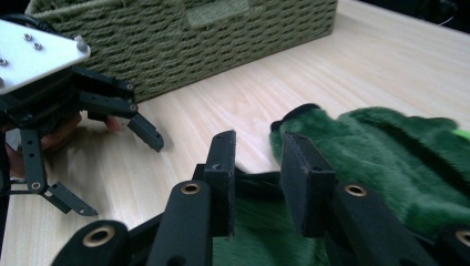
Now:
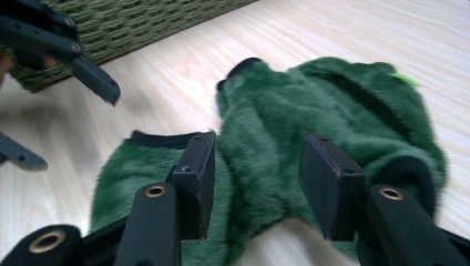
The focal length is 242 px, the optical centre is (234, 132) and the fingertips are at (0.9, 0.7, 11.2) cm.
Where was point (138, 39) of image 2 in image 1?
[191, 75]
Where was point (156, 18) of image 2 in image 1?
[210, 57]
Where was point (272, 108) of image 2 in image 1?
[334, 160]
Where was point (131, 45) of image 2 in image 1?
[184, 81]
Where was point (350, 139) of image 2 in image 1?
[421, 201]
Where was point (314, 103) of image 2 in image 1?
[376, 157]
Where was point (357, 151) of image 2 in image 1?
[430, 216]
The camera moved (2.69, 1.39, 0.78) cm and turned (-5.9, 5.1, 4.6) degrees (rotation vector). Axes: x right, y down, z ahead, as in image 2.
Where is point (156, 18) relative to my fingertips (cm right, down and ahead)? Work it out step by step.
Match in image 1: (210, 57)
Lens distortion: small
Corrected for the turn = (210, 57) rotated by (5.9, -5.1, -4.6) degrees = (179, 31)
Disparity in x = 179 − 156 = 23 px
Pixels from centre = 179 − 234 = -55 px
Depth = (focal length × move right − pixels from centre × move ahead) ÷ disparity = (242 × 2.69 − (-55) × 0.78) ÷ 23 = (650.98 − (-42.9)) ÷ 23 = 693.88 ÷ 23 = 30.2 cm
Right of the camera ≈ -9.8 cm
Down from the camera ≈ -14.4 cm
Offset = (right, down, depth) − fingertips = (-9.8, -14.4, 30.2) − (0.9, 0.7, 11.2) = (-10.7, -15.1, 19.0) cm
Would closing now pinch that exact spot? no
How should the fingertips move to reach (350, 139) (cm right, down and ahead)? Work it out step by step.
Match in image 1: (421, 201)
Lens distortion: small
Corrected for the turn = (421, 201) rotated by (5.9, -5.1, -4.6) degrees = (389, 158)
Disparity in x = 389 − 350 = 39 px
Pixels from centre = 389 − 234 = 155 px
Depth = (focal length × move right − pixels from centre × move ahead) ÷ disparity = (242 × 2.69 − 155 × 0.78) ÷ 39 = (650.98 − 120.9) ÷ 39 = 530.08 ÷ 39 = 13.6 cm
Right of the camera = (x − centre x) × depth ÷ focal length = (350 − 234) × 13.6 ÷ 242 = 6.5 cm
Down from the camera = (y − centre y) × depth ÷ focal length = (139 − 132) × 13.6 ÷ 242 = 0.4 cm
Offset = (right, down, depth) − fingertips = (6.5, 0.4, 13.6) − (0.9, 0.7, 11.2) = (5.6, -0.3, 2.4) cm
Would closing now pinch that exact spot? no
